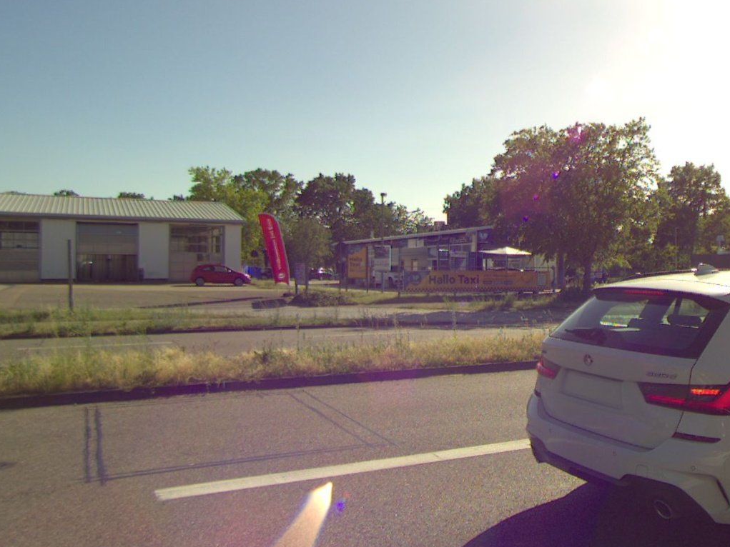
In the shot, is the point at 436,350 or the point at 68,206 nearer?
the point at 436,350

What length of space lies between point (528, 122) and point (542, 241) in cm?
514

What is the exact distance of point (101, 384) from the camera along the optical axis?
813cm

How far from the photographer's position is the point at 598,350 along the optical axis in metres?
3.58

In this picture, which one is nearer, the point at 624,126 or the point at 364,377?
the point at 364,377

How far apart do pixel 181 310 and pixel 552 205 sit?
15.0m

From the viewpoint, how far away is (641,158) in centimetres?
3165

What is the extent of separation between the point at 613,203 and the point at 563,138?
3640mm

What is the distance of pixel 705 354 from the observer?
3173 mm

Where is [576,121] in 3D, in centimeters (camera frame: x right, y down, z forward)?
(981, -681, 3147)

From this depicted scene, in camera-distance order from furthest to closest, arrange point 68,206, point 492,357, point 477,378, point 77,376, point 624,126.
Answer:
point 68,206
point 624,126
point 492,357
point 477,378
point 77,376

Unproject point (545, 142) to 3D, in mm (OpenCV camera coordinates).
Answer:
(8287, -5801, 31413)

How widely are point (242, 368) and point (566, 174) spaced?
24.9 metres

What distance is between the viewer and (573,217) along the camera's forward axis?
31.6 meters

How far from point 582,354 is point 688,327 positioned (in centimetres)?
60

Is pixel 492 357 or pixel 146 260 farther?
pixel 146 260

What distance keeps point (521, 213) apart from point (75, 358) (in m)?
23.3

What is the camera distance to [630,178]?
105ft

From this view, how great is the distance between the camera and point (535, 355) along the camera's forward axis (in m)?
4.28

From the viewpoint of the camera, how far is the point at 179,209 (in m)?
57.4

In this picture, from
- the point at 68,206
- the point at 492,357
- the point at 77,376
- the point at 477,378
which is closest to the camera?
the point at 77,376

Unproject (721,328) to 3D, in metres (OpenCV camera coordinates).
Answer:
(1.76, 0.26, 3.25)

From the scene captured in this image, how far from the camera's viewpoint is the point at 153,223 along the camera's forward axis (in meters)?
55.6
